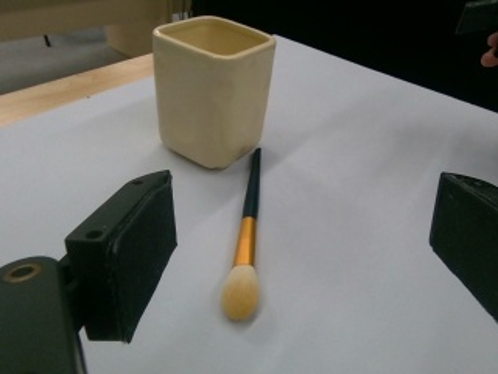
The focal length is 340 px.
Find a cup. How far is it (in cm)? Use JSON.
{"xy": [215, 64], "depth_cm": 24.9}
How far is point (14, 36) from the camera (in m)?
1.38
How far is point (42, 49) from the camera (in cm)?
195.8
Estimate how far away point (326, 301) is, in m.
0.23
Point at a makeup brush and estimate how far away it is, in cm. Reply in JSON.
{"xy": [240, 295], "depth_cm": 21.1}
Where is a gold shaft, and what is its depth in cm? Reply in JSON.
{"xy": [245, 253], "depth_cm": 24.0}
